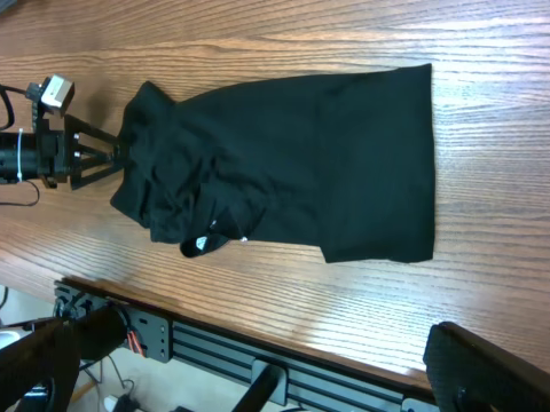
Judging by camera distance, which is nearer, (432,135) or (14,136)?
(432,135)

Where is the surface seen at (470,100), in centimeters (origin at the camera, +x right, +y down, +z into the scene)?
(17.8, -9.7, 34.9)

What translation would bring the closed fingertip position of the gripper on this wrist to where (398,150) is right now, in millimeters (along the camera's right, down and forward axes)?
(124, -88, 270)

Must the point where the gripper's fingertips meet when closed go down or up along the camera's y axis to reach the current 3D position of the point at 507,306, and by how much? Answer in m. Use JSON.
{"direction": "down", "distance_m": 0.060}

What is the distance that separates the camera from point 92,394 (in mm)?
1748

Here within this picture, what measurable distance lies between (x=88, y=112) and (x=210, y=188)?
260mm

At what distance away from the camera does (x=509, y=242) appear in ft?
1.162

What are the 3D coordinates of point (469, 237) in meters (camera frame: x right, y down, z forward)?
(0.185, 0.030, 0.367)

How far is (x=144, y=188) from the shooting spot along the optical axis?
1.620 ft

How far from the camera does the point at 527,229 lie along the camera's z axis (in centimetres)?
34.7

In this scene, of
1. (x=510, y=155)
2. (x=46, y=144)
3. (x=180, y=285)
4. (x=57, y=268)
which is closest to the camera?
(x=510, y=155)

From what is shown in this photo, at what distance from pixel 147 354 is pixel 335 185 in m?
0.371

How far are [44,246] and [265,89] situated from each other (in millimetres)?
503

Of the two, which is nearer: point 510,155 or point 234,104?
point 510,155

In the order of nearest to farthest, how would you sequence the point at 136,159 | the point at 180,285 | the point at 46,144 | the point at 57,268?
the point at 46,144, the point at 136,159, the point at 180,285, the point at 57,268

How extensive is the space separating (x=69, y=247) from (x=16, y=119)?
0.803ft

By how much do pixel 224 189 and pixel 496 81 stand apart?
0.930 ft

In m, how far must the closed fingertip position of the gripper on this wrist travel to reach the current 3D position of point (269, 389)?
0.378

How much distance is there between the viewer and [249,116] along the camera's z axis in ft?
1.338

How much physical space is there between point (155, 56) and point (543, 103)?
1.407ft

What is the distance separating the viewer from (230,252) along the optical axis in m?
0.477

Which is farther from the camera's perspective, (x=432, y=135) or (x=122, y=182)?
(x=122, y=182)

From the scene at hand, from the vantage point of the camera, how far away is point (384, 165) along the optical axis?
0.369 meters

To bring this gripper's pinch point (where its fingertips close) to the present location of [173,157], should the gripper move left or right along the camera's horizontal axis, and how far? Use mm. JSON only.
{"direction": "left", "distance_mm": 117}

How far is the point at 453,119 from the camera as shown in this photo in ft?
1.170

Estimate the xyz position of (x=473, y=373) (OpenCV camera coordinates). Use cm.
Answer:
(4.1, 3.4, 7.8)

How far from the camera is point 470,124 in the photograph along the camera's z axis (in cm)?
35.2
